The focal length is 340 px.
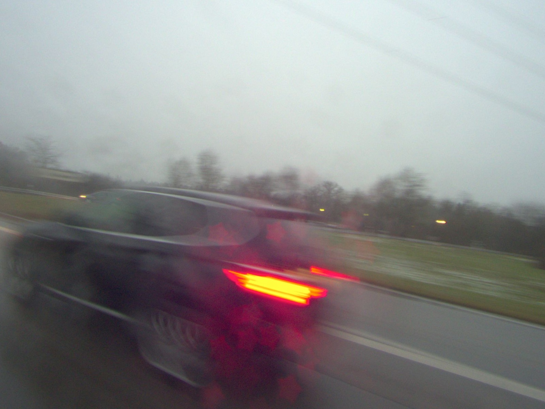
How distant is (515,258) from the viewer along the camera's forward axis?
3929cm

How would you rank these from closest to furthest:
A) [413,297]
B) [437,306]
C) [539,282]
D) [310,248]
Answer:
[310,248] < [437,306] < [413,297] < [539,282]

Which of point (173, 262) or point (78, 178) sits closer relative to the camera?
point (173, 262)

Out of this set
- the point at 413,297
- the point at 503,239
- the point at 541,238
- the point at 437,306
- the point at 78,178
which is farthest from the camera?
the point at 503,239

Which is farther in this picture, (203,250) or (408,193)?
(408,193)

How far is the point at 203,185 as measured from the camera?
174 feet

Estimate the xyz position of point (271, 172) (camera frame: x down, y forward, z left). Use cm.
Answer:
(-657, 7363, 19)

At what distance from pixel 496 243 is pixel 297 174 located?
37.6 meters

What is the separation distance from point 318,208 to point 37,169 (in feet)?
156

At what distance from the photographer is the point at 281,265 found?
246 centimetres

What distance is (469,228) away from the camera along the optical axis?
179ft

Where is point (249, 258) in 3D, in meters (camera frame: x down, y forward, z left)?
(0.40, 2.58, 0.18)

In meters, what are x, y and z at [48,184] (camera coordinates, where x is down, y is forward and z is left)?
(-0.79, 13.79, 9.36)

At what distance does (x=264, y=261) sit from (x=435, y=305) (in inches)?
287

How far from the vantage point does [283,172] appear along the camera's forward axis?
2217 inches

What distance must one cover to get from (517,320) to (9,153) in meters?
17.3

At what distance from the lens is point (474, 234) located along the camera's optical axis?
5853 centimetres

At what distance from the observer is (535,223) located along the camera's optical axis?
49141 mm

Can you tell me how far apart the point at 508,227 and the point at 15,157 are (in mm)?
63787

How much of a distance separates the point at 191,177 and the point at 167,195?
15.5 feet

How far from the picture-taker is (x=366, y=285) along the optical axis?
10398 mm

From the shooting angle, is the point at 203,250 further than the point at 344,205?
No

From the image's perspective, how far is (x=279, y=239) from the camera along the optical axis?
2.48m
